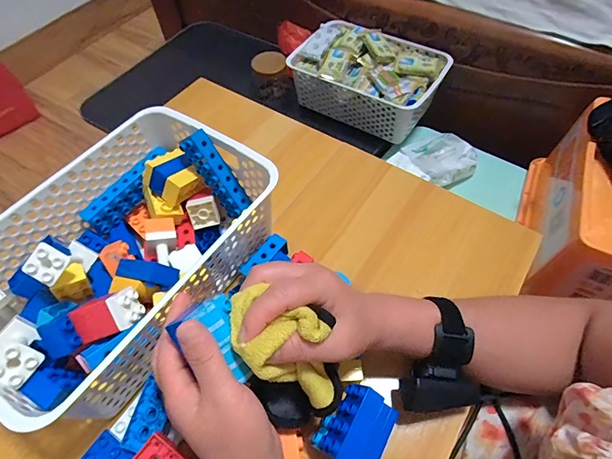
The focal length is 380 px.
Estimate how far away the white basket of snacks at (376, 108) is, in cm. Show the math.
Edge pixels: (296, 48), (430, 104)
Actual size ~ 32.1 cm
Size in the image = sqrt((430 - 296)**2 + (104 - 48)**2) = 145 px
Distance from the camera = focal length * actual size / size in the image = 380 * 32.1 / 145 = 84.1 cm
